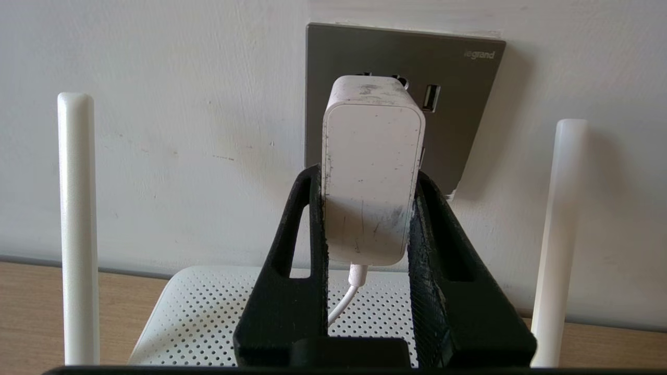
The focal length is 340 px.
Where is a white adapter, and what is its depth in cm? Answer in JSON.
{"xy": [371, 166], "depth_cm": 10.5}
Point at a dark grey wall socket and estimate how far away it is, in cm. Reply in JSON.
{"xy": [458, 120], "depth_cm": 17.6}
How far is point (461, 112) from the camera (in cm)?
17.4
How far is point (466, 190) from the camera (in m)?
0.206
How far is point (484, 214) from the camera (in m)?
0.215
